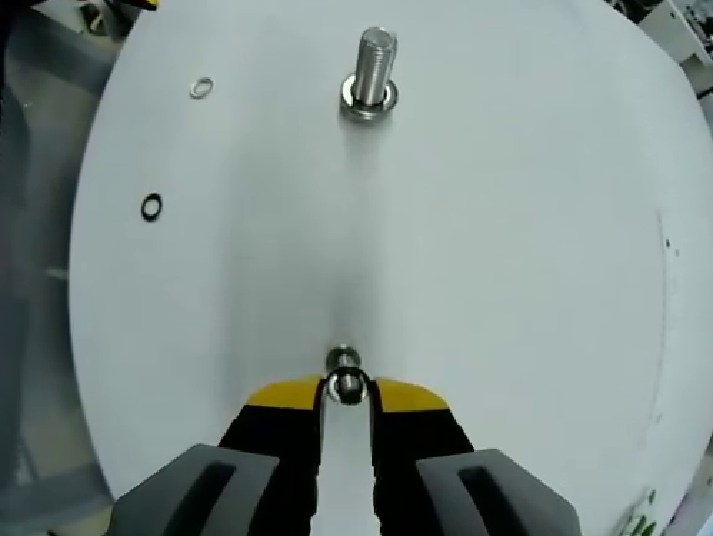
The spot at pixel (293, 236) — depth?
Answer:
It's 17.1 centimetres away.
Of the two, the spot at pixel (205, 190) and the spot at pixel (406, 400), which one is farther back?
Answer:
The spot at pixel (205, 190) lies farther out.
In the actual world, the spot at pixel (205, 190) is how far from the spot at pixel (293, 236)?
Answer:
6.5 centimetres
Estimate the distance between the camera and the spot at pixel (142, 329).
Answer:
15.8 centimetres, roughly.
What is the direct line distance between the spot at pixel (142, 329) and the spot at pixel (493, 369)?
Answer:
~22.9 centimetres
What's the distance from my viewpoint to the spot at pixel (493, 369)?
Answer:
It's roughly 17.6 centimetres from the lens.
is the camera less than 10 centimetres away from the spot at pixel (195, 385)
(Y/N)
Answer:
N
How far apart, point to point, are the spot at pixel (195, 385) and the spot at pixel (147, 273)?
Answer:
7.7 centimetres
